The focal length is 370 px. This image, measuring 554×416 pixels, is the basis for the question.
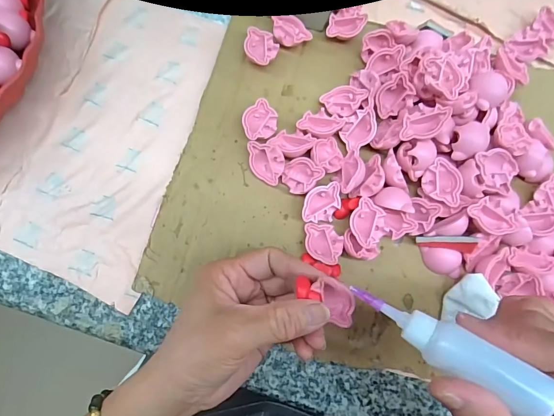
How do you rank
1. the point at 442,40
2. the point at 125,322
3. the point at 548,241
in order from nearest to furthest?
1. the point at 125,322
2. the point at 548,241
3. the point at 442,40

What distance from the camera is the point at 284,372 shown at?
28.3 cm

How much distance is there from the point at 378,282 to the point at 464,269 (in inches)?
2.74

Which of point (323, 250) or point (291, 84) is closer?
point (323, 250)

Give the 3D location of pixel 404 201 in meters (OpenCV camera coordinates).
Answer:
(0.096, -0.005, 0.292)

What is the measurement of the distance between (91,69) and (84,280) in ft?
0.60

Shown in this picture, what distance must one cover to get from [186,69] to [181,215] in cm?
13.3

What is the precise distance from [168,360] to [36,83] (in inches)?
10.20

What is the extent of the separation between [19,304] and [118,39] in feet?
0.79

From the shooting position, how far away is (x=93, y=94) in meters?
0.31

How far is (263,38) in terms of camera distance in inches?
12.44

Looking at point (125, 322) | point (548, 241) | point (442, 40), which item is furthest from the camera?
point (442, 40)

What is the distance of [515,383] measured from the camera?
0.17m

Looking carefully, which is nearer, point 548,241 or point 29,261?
point 29,261

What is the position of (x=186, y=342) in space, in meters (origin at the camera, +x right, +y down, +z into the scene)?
(-0.055, 0.081, 0.218)

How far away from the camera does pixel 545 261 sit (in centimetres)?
30.4

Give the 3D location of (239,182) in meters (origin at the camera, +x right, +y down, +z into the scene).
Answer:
(-0.031, -0.021, 0.302)

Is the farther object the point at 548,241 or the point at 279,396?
the point at 548,241

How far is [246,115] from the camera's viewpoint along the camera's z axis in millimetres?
300

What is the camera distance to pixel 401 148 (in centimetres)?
30.6

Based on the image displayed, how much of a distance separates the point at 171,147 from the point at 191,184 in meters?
0.04

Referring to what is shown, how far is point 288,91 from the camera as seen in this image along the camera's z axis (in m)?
0.32

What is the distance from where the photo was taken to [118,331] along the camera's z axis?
0.897ft
